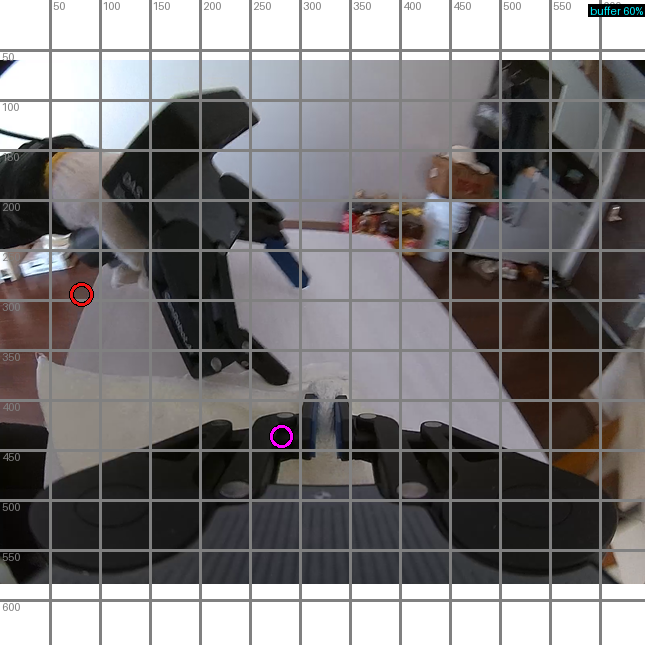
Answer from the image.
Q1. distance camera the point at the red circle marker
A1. ~112 centimetres

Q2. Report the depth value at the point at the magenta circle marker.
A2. ~9 centimetres

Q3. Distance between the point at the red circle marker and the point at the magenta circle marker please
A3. ~159 centimetres

